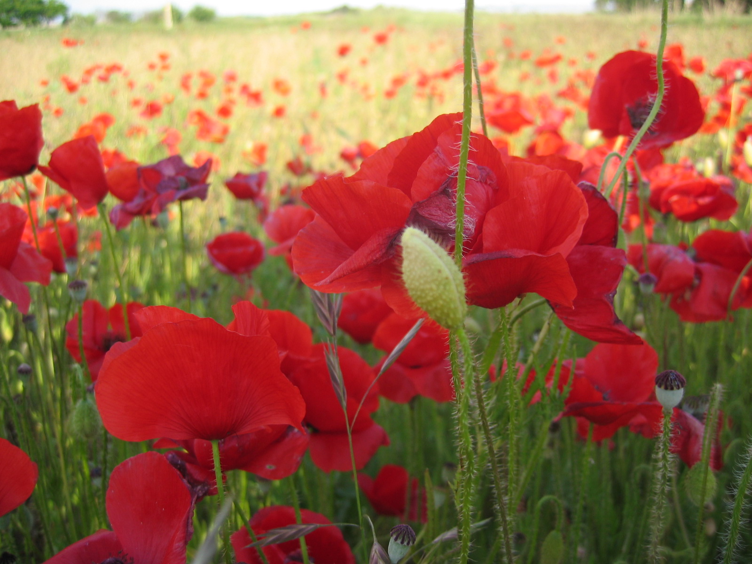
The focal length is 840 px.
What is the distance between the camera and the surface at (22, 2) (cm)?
Its depth is about 48.7 centimetres.
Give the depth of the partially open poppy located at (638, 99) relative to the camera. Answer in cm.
Approximately 40.3 centimetres.
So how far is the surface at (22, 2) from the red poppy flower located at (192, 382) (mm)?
I get 326 millimetres.
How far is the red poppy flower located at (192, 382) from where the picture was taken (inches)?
Its depth is about 10.7 inches.
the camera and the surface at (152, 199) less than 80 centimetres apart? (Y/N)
Y
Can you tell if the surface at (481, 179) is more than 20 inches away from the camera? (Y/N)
N
